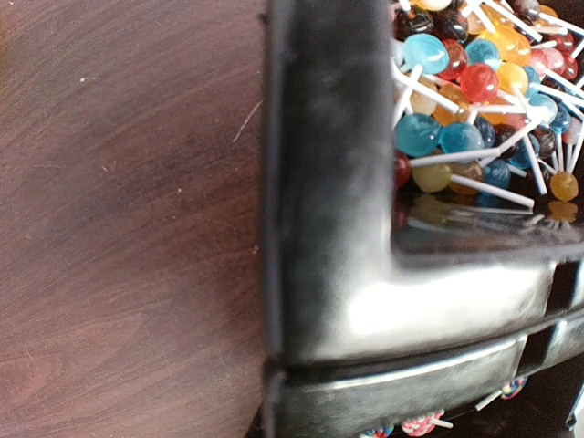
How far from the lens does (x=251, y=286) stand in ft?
0.528

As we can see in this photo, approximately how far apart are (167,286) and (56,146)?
104 millimetres

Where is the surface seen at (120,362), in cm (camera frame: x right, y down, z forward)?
(-10.8, 8.1, 15.1)

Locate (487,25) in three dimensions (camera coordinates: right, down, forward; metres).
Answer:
(0.071, -0.076, 0.083)

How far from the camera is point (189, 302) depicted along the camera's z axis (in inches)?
6.12

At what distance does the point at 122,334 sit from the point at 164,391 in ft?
0.144

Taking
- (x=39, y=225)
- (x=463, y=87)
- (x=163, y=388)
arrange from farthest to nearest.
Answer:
(x=163, y=388) > (x=39, y=225) > (x=463, y=87)

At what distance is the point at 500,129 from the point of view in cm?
9.5

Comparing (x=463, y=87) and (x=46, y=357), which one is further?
(x=46, y=357)

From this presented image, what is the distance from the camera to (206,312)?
15.8 cm

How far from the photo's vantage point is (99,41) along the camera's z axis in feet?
0.423

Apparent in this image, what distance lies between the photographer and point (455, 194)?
9.8 centimetres

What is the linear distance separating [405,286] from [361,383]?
0.047 ft

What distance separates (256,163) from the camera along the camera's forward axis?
0.154 metres

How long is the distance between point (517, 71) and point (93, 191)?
206 mm

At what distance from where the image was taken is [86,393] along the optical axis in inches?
5.85

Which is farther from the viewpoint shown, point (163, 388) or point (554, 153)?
point (163, 388)

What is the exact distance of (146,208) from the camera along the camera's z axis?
0.480 ft

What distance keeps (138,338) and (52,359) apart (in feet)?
0.238

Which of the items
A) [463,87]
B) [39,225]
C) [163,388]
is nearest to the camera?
[463,87]

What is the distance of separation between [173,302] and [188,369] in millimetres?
43

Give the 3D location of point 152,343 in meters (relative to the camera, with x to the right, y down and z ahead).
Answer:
(-0.084, 0.066, 0.154)
